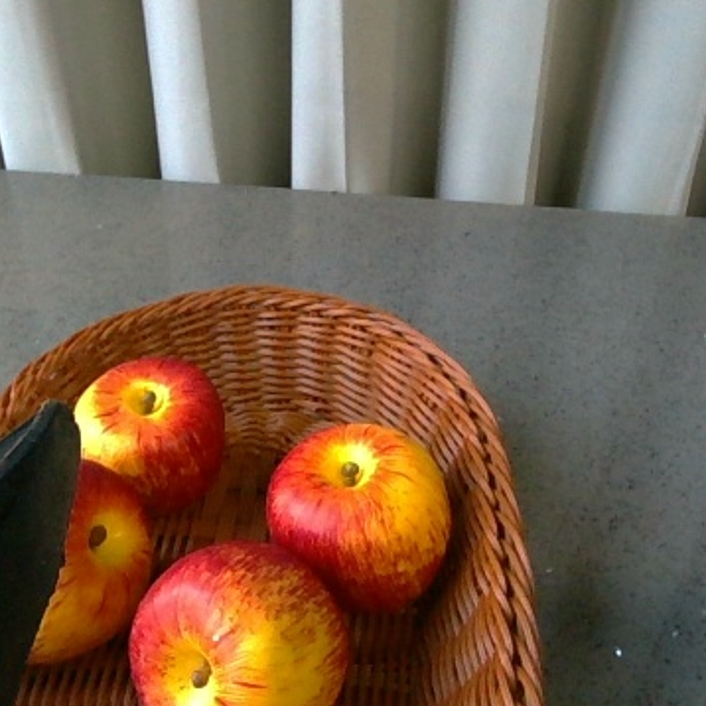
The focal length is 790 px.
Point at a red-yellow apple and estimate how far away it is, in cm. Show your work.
Location: (361, 509)
Opposite edges: (294, 447), (438, 570)
Span in pixels = √((438 − 294)² + (570 − 447)²) = 189 px
Physical span ≈ 7.2 cm
Depth = focal length × physical span / span in pixels = 790 × 7.2 / 189 = 30.1 cm
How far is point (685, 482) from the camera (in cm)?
41.8
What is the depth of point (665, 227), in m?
0.662
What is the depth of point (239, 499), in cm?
37.9
